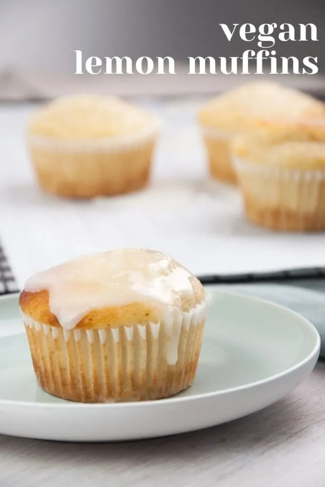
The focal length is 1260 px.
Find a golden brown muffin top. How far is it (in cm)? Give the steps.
Position in the image: (111, 291)
Edge pixels: (19, 300), (200, 284)
Apparent size = √((200 − 19)² + (300 − 284)²) = 182 px
True size ≈ 6.4 cm
Distance = focal length × true size / apparent size = 1260 × 6.4 / 182 = 44.3 cm
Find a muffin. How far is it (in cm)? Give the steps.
Position in the image: (114, 326)
Edge pixels: (26, 332), (204, 319)
Apparent size = √((204 − 26)² + (332 − 319)²) = 178 px
True size ≈ 6.3 cm
Distance = focal length × true size / apparent size = 1260 × 6.3 / 178 = 44.6 cm
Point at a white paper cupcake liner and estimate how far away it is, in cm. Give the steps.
Position in the image: (118, 358)
Edge pixels: (33, 364), (200, 351)
Apparent size = √((200 − 33)² + (364 − 351)²) = 168 px
True size ≈ 5.9 cm
Distance = focal length × true size / apparent size = 1260 × 5.9 / 168 = 44.2 cm
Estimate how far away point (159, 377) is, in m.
0.447
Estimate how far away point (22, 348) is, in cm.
48.4
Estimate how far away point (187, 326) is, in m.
0.449
